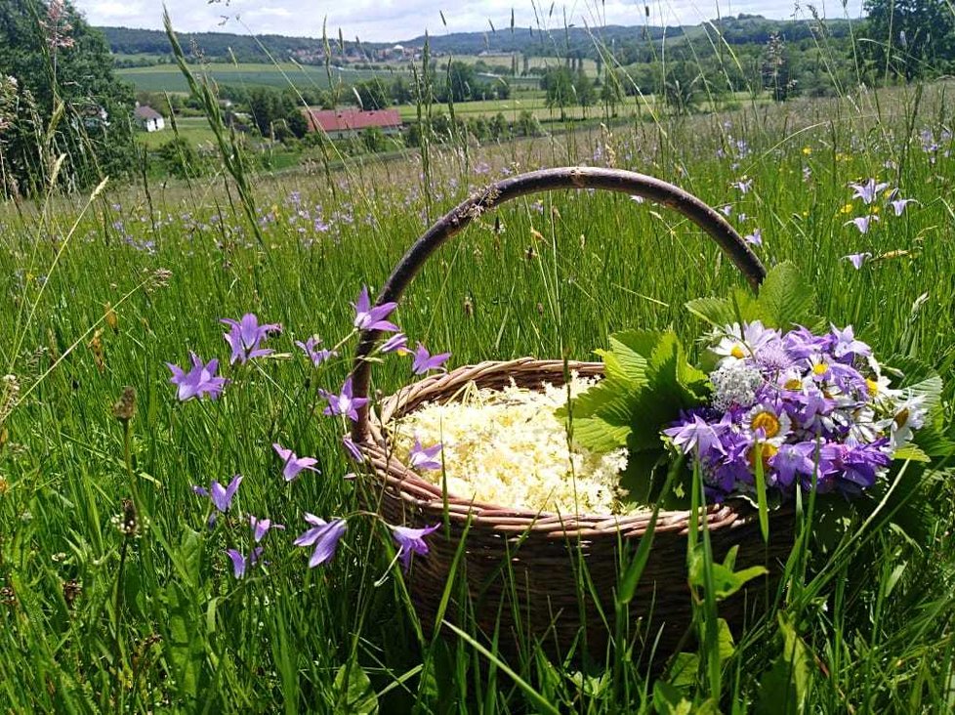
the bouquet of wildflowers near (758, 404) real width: 20.1 cm
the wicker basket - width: 37.7 cm
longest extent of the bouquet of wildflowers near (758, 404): 31.6 cm
